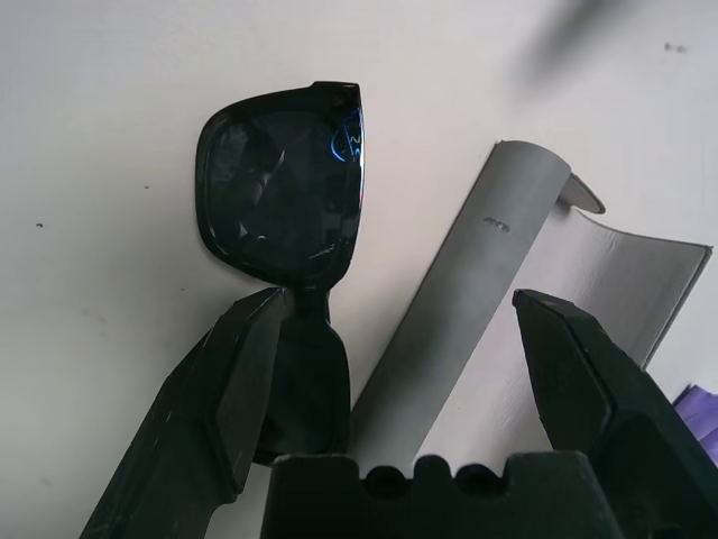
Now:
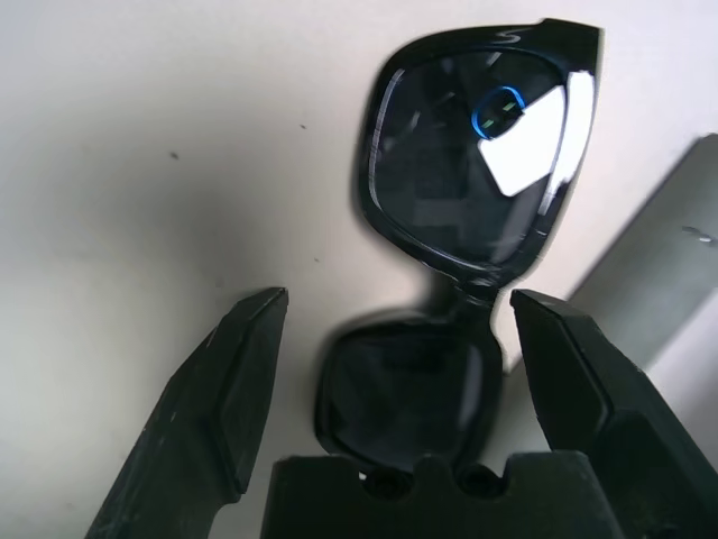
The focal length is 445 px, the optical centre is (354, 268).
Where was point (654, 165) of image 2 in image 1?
[461, 173]
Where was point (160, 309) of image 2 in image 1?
[50, 347]
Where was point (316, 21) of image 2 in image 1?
[136, 109]
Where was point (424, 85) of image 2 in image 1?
[237, 142]
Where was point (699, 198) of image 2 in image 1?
[498, 194]
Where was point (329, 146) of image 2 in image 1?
[168, 199]
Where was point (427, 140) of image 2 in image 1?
[248, 184]
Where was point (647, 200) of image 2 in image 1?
[465, 201]
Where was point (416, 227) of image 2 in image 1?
[253, 252]
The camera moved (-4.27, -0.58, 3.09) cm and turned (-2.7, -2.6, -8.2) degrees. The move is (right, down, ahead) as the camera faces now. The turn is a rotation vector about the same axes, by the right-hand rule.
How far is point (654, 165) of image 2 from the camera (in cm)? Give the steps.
Same point in image 1: (461, 173)
Lens distortion: small
Without the rotation = (461, 173) rotated by (2.7, 2.6, 8.2) degrees = (498, 168)
Parallax in x = 498 - 654 = -156 px
Pixels from centre = 498 - 354 = 144 px
Depth = (focal length * move right - pixels from centre * move ahead) / parallax = (445 * (-4.27) - 144 * 3.09) / (-156) = (-1900.15 - 444.96) / (-156) = -2345.11 / (-156) = 15.0 cm
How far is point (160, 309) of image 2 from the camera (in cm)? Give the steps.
Same point in image 1: (50, 347)
Lens distortion: small
Without the rotation = (50, 347) rotated by (2.7, 2.6, 8.2) degrees = (74, 282)
Parallax in x = 74 - 160 = -86 px
Pixels from centre = 74 - 354 = -280 px
Depth = (focal length * move right - pixels from centre * move ahead) / parallax = (445 * (-4.27) - (-280) * 3.09) / (-86) = (-1900.15 - (-865.2)) / (-86) = -1034.95 / (-86) = 12.0 cm
